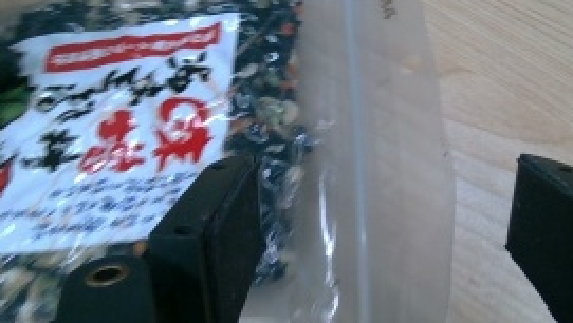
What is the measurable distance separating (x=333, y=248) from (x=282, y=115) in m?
0.052

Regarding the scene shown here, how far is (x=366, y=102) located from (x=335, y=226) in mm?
54

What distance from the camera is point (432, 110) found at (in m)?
0.175

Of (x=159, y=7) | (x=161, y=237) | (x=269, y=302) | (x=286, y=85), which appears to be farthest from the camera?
(x=159, y=7)

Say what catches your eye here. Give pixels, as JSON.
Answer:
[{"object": "clear zip strip", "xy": [379, 161]}]

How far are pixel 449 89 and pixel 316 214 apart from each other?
73 millimetres

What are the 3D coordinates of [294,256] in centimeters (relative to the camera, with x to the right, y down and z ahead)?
(0.3, 3.2, 15.4)

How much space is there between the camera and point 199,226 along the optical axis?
0.242ft

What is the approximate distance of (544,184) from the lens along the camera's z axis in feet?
0.274

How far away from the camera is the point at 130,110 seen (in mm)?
181

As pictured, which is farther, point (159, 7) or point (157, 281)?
point (159, 7)

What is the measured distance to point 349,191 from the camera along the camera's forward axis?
166mm

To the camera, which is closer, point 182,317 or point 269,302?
point 182,317

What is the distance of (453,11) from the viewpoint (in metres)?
0.196

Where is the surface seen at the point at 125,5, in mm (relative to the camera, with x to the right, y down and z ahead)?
(-71, -70, 216)

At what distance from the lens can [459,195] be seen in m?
0.156

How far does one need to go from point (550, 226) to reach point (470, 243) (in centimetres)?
6.9

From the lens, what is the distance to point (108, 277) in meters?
0.072
